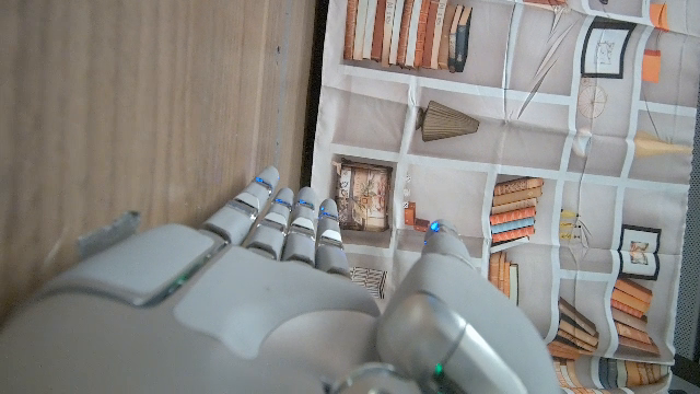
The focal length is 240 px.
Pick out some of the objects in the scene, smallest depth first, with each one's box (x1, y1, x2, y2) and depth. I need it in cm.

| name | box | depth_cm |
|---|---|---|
| gray tape piece | [78, 211, 141, 260] | 8.5 |
| bookshelf print fabric | [312, 0, 700, 393] | 52.5 |

